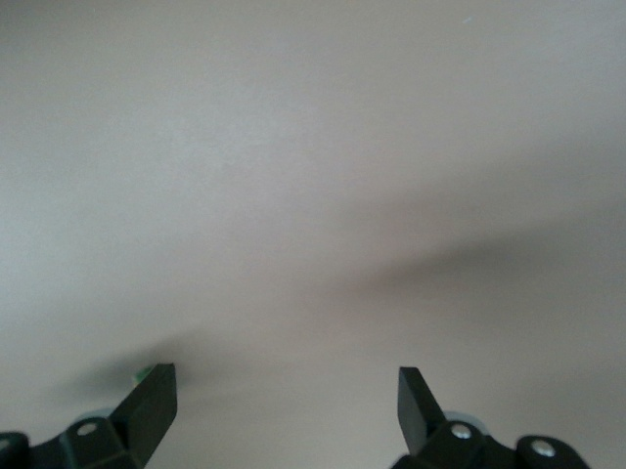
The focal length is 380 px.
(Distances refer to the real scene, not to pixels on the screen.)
The segment joining the spot at (17,275) and the spot at (538,142) has a length of 0.58 m.
A straight line from the spot at (7,297) to the spot at (181,53) would be 0.36 m long.
From the viewpoint of this photo, the spot at (17,275) is 0.44 m away.
For the spot at (7,297) versus the spot at (538,142), the deeper object is the spot at (7,297).
The spot at (578,431) appears at a camera distance of 0.39 m.
Measured from the camera, the spot at (192,107) is 0.37 m away.
Going straight from the spot at (578,431) to the spot at (77,76) covers 0.63 m.
